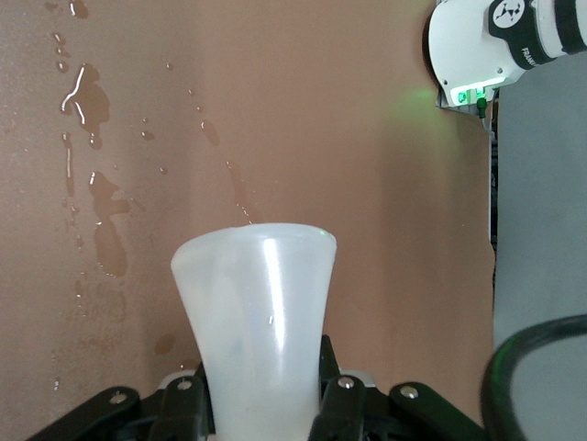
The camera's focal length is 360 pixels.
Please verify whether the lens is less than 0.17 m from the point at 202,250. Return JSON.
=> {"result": true}
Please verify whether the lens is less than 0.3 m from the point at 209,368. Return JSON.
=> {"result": true}
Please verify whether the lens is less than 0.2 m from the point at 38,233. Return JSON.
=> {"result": false}
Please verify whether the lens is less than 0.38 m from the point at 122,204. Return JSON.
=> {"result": true}
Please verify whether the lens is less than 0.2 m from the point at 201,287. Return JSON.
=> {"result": true}
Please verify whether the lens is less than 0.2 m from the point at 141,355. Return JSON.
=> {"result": false}
